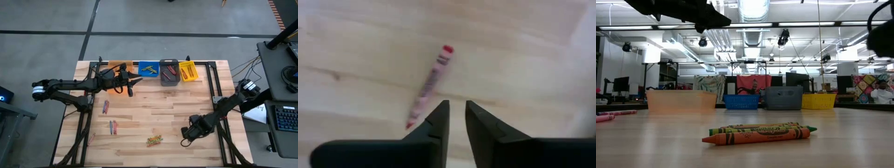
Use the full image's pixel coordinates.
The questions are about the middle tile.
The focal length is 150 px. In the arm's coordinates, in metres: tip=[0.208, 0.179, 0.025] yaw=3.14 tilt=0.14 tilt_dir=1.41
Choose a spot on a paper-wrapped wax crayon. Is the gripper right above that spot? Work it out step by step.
Paper-wrapped wax crayon: at (429, 86)
Going straight down, the gripper lands at: (458, 86)
Gap right in the picture ≈ -0.026 m
Gap up in the picture ≈ 0.000 m
Picture right, in the arm's axes = (cos(yaw), sin(yaw)) = (cos(3.14), sin(3.14)) = (-1.000, 0.002)
Picture up, in the arm's axes = (-sin(yaw), cos(yaw)) = (-0.002, -1.000)
Move = gap right × picture right + gap up × picture up = -0.026 × (-1.000, 0.002) + 0.000 × (-0.002, -1.000) = (0.026, 0.000) m
Goal = tip + move = (0.208, 0.179) + (0.026, 0.000) = (0.234, 0.179) m
Length of the move = √(0.026² + 0.000²) = 0.026 m
Lined up (within 0.02 m)? 0.026 ≥ 0.02, so no
